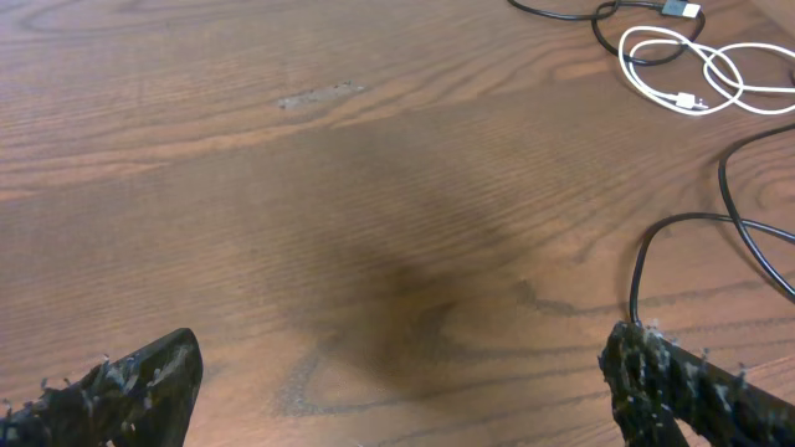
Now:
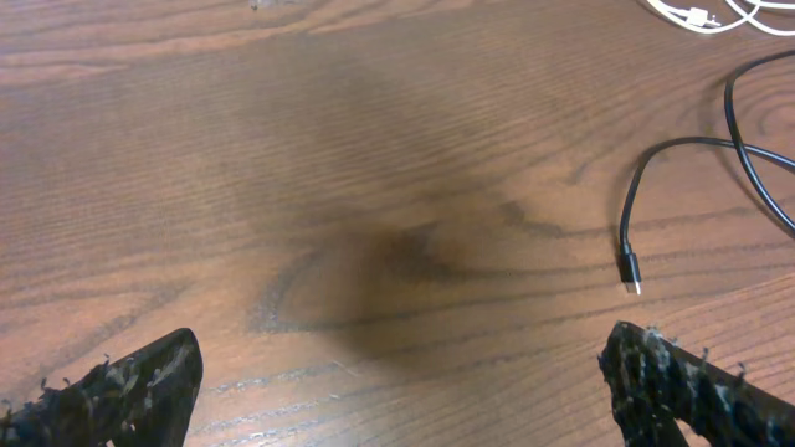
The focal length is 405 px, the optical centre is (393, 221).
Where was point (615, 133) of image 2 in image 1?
[618, 211]
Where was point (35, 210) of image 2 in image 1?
[85, 297]
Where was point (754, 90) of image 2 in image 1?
[749, 166]
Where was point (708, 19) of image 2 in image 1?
[696, 102]
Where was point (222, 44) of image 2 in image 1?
[255, 140]
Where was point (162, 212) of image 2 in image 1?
[197, 298]
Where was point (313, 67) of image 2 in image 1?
[335, 158]
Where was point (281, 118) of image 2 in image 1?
[306, 206]
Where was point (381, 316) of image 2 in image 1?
[403, 397]
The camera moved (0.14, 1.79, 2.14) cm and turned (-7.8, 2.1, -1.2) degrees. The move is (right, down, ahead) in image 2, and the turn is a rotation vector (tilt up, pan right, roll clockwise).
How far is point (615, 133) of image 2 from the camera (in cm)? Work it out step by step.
Match in image 1: (618, 211)
Lens distortion: small
Without the rotation = (618, 211) rotated by (7.8, -2.1, 1.2) degrees = (602, 161)
Shift in y = 161 - 133 = 28 px
Pixels from centre = 161 - 221 = -60 px
Depth = (focal length * move down - pixels from centre * move ahead) / shift = (405 * 1.79 - (-60) * 2.14) / 28 = (724.95 - (-128.4)) / 28 = 853.35 / 28 = 30.5 cm
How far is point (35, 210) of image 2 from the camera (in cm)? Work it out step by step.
Match in image 1: (85, 297)
Lens distortion: small
Without the rotation = (85, 297) rotated by (7.8, -2.1, 1.2) degrees = (65, 236)
Shift in x = 65 - 35 = 30 px
Pixels from centre = 65 - 393 = -328 px
Depth = (focal length * move right - pixels from centre * move ahead) / shift = (405 * 0.14 - (-328) * 2.14) / 30 = (56.7 - (-701.92)) / 30 = 758.62 / 30 = 25.3 cm
